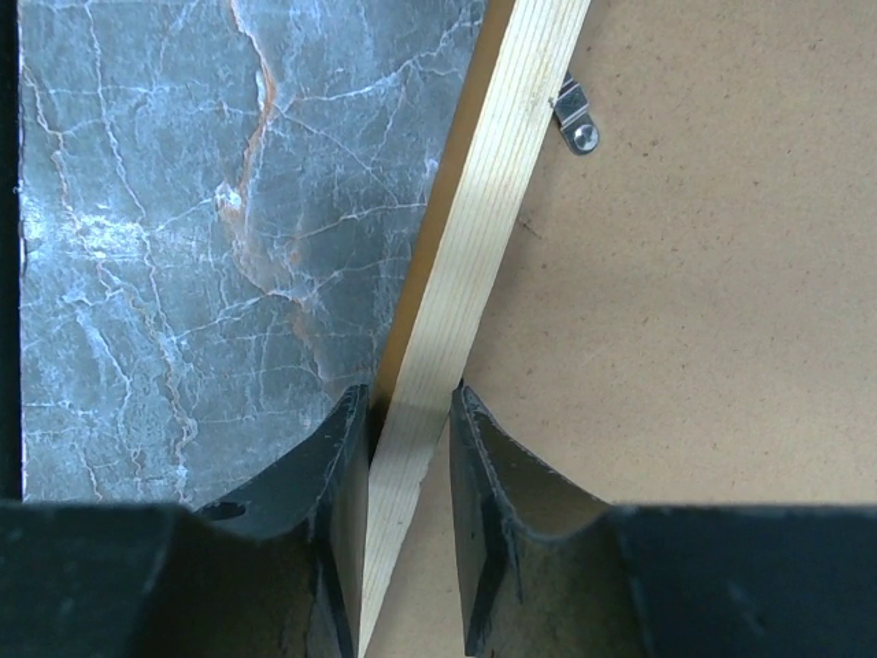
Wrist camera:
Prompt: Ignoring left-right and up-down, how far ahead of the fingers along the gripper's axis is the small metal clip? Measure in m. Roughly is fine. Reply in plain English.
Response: Roughly 0.04 m.

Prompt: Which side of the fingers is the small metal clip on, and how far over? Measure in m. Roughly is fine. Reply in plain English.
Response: Close to 0.04 m to the right.

